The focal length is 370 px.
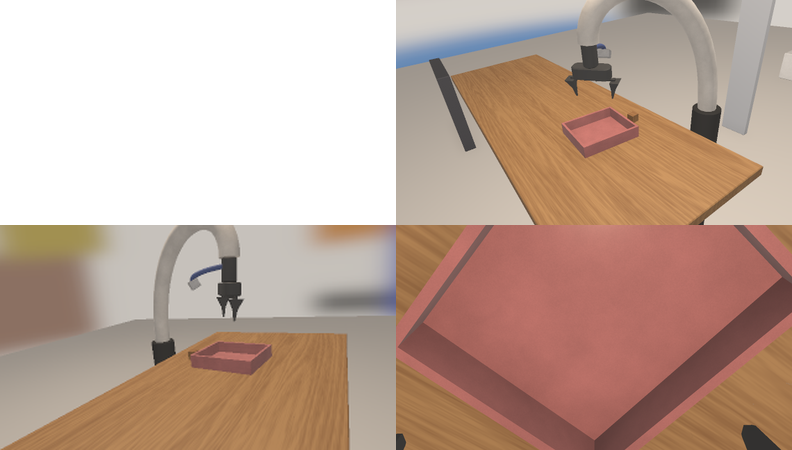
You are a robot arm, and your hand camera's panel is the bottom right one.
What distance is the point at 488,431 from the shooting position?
0.283 metres

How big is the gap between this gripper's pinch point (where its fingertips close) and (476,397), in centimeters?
12.5

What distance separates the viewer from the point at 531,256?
0.219 metres

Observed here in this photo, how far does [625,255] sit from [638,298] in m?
0.028

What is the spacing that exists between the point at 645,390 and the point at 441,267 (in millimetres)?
152

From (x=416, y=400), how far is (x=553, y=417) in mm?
101

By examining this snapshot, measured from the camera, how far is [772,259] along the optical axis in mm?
195

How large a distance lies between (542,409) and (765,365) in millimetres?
156

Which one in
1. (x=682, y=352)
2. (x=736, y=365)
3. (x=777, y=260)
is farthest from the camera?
(x=682, y=352)

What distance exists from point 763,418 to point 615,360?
120mm

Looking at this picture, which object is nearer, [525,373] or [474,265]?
[474,265]

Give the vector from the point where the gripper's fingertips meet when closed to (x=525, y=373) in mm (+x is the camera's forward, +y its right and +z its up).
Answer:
(138, -40, 5)

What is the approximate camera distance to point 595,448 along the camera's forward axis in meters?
0.272

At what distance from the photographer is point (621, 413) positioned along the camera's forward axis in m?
0.270

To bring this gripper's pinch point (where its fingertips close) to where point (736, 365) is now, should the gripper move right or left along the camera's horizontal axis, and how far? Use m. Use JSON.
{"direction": "right", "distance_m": 0.087}

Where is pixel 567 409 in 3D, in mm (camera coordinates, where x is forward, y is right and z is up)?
(269, -19, -51)

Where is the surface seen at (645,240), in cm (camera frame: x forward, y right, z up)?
(21.4, 2.9, 5.5)

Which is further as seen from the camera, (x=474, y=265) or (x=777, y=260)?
(x=474, y=265)

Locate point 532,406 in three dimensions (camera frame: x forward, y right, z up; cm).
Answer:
(25.8, -4.2, -4.8)

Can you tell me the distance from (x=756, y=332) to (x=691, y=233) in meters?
0.066

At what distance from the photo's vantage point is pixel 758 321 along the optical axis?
214 mm

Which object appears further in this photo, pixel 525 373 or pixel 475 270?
pixel 525 373

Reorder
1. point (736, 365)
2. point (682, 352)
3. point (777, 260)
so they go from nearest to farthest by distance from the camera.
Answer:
point (777, 260) → point (736, 365) → point (682, 352)

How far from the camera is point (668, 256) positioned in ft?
0.715

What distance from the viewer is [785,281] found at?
21.7cm

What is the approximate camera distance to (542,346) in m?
0.246
